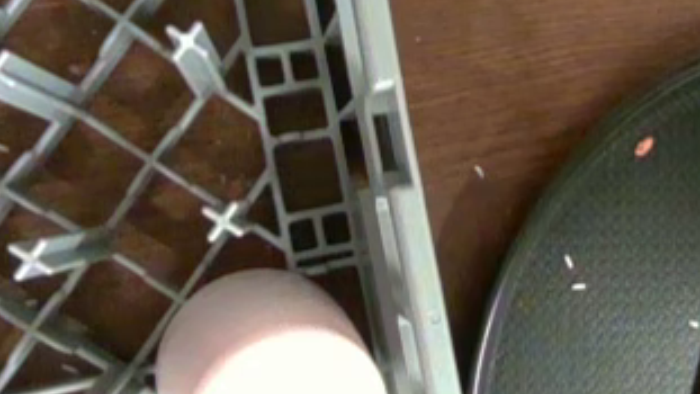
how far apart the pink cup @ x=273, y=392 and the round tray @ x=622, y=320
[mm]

Estimated: 184 mm.

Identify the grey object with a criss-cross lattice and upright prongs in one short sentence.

It is a grey plastic rack, like a dish rack.

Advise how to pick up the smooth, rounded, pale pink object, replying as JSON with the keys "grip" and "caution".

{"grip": "hold it gently by its sides and lift straight up", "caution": "avoid squeezing hard or knocking it against the lattice"}

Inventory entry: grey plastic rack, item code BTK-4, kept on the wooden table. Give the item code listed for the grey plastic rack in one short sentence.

The item code for the grey plastic rack is BTK-4.

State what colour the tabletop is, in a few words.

Brown, with wood grain

